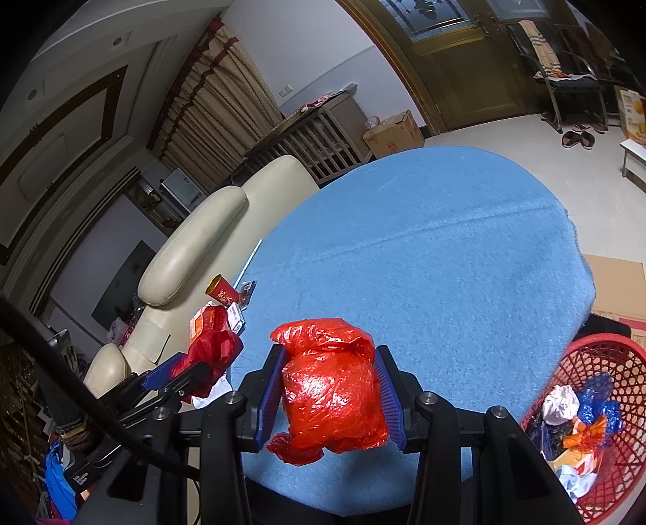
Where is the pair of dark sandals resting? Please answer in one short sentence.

The sandals are resting on the pale floor, near the black-framed chair.

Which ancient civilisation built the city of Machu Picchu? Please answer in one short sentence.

Machu Picchu was built by the Inca civilisation.

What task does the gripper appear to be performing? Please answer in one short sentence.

The gripper appears to be picking up a crumpled red plastic bag, possibly to clear it away.

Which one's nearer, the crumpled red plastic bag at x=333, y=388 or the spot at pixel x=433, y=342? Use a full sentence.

Of the crumpled red plastic bag at x=333, y=388 and the spot at pixel x=433, y=342, nearest the camera position is the crumpled red plastic bag at x=333, y=388.

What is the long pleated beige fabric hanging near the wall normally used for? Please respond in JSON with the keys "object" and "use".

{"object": "curtain", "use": "covering a window to block light and provide privacy"}

